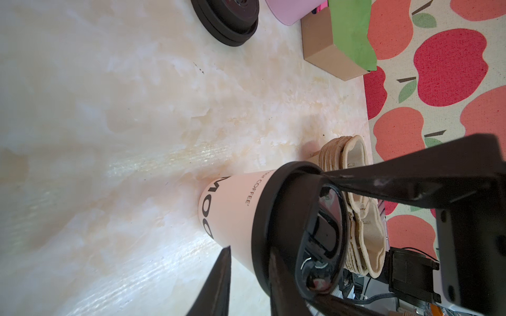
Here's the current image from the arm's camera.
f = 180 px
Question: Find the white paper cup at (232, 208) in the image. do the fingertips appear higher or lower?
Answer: The fingertips are lower in the image.

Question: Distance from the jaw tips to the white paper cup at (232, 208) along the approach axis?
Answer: That'd be 3.8 centimetres.

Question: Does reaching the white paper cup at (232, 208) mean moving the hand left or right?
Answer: I'd say left.

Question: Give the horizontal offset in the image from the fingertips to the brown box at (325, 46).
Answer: Looks like 13.4 centimetres to the right.

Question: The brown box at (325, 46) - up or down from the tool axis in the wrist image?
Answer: Up from the camera's view.

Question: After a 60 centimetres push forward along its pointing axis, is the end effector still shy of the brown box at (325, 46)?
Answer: Nope.

